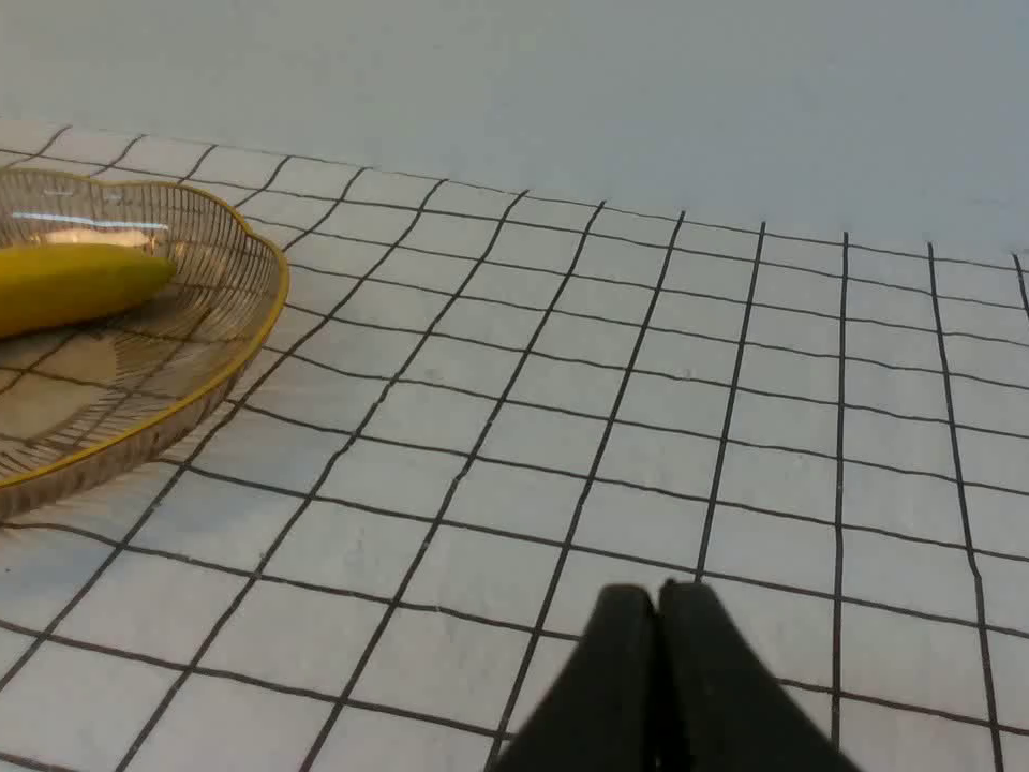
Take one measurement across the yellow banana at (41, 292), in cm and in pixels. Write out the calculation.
Real size: about 3.2 cm
Endpoints: (31, 245), (49, 326)
Apparent size = sqrt((49 - 31)^2 + (326 - 245)^2) = 83 px
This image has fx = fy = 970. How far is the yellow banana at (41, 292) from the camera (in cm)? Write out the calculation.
Depth = focal length * real size / apparent size = 970 * 3.2 / 83 = 37.4 cm
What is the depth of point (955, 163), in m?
0.539
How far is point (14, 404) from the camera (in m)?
0.375
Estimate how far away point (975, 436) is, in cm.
42.1
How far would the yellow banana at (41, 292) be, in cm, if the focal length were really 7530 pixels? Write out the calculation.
Depth = focal length * real size / apparent size = 7530 * 3.2 / 83 = 290.3 cm
